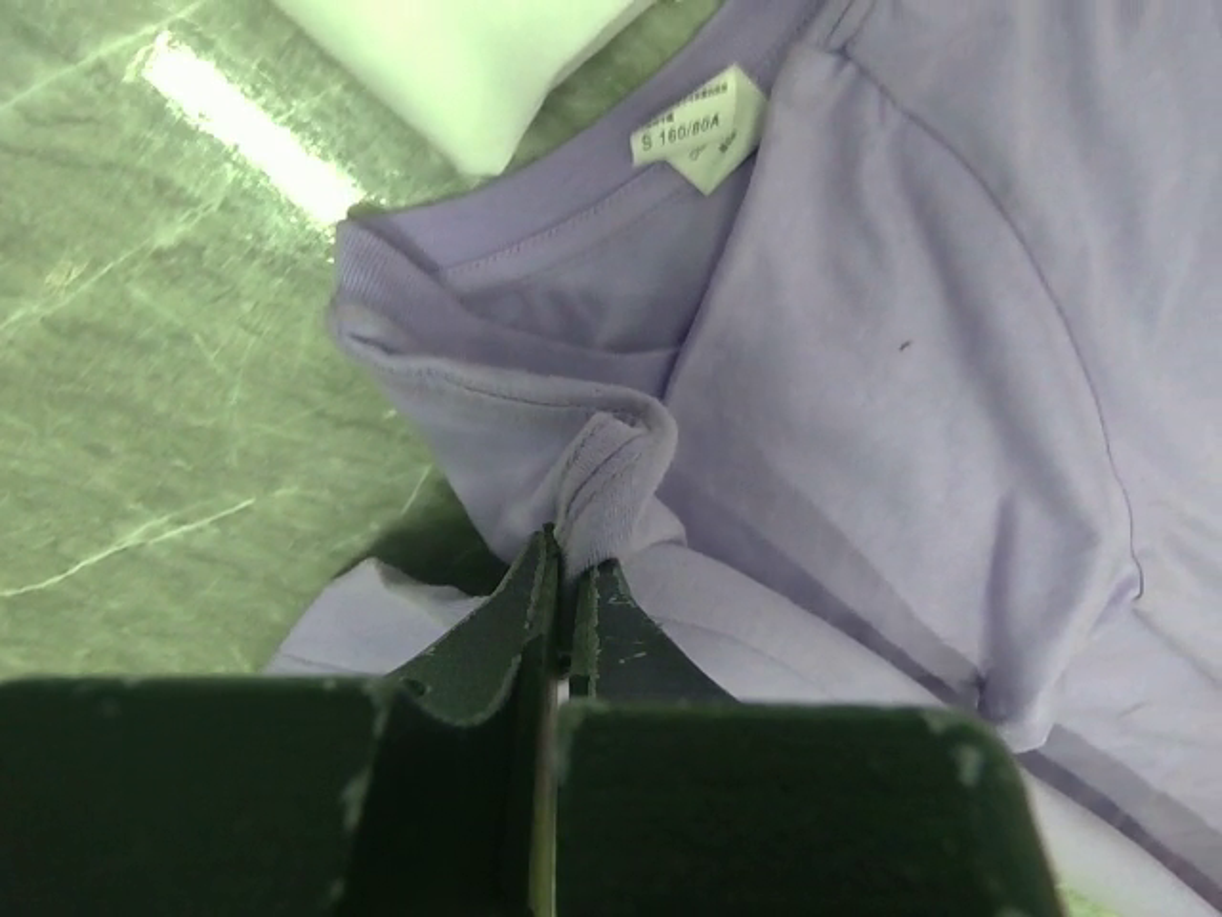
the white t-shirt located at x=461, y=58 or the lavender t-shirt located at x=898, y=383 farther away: The lavender t-shirt
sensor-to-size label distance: 17.0 centimeters
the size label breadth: 2.6 centimeters
